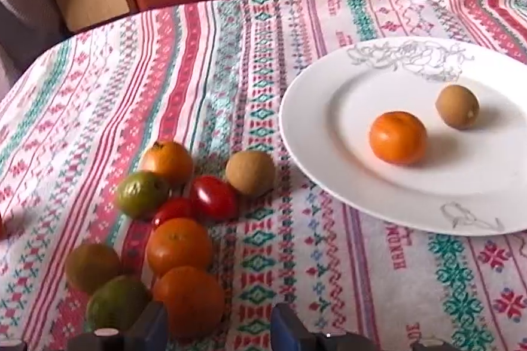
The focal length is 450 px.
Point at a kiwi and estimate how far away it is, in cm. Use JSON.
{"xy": [250, 173], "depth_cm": 24.9}
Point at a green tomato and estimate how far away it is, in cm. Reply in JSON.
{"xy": [140, 194], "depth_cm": 25.1}
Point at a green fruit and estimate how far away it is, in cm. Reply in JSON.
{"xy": [117, 302], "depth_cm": 19.7}
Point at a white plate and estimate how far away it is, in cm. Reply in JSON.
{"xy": [520, 177], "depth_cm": 21.5}
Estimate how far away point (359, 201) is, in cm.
21.9
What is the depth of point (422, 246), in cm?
20.8
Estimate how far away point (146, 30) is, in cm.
44.6
